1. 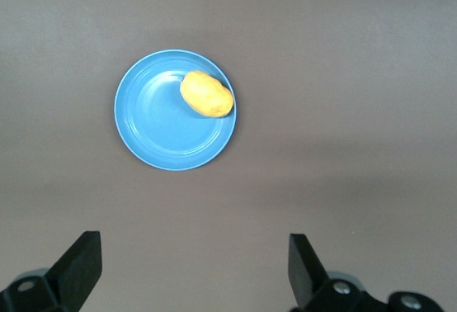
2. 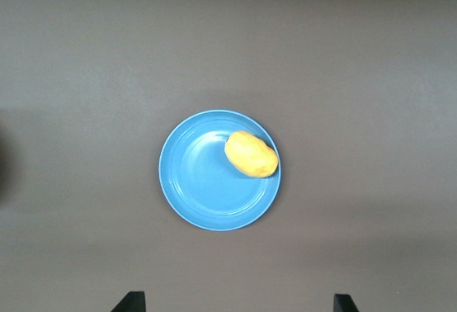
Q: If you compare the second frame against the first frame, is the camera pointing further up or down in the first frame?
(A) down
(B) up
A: (A) down
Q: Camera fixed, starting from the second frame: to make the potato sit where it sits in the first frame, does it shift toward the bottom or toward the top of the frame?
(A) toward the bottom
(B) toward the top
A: (B) toward the top
